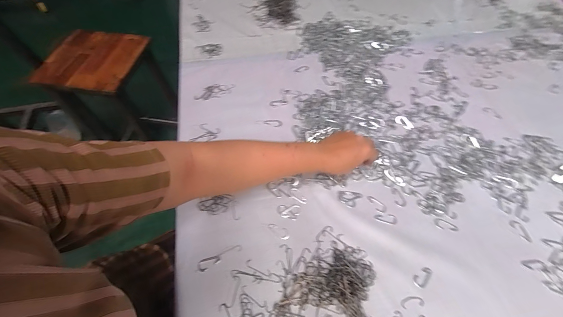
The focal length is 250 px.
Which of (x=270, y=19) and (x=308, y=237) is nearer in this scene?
(x=308, y=237)

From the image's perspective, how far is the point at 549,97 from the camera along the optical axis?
1.928 ft

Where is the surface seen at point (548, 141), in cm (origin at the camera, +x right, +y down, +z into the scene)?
(56.7, -3.6, 52.2)

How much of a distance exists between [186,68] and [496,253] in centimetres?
74.0

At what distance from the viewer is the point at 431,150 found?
1.674ft

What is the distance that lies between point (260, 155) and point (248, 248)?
0.162m

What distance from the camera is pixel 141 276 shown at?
0.464 metres

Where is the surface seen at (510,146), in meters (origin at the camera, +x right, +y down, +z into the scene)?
(0.481, -0.025, 0.516)

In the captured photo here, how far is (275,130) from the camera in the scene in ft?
1.728

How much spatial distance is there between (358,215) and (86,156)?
39.4 centimetres

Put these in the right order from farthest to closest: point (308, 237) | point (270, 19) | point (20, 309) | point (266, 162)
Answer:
1. point (270, 19)
2. point (308, 237)
3. point (266, 162)
4. point (20, 309)

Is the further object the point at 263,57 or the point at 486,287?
the point at 263,57

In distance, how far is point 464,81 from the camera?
1.982ft

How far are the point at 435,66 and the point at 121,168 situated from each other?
714 mm

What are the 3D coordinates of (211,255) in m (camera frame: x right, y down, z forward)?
(-0.113, 0.158, 0.399)

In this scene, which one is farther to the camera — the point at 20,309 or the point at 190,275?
the point at 190,275

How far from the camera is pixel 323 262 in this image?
0.397 meters

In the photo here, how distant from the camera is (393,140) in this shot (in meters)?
0.517

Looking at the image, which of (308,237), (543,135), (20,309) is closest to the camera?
(20,309)

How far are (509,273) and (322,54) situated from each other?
0.579 m

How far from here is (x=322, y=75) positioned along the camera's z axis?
2.001ft

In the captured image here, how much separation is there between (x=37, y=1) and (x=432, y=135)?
8.833ft

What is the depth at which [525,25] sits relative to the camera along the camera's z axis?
2.350ft
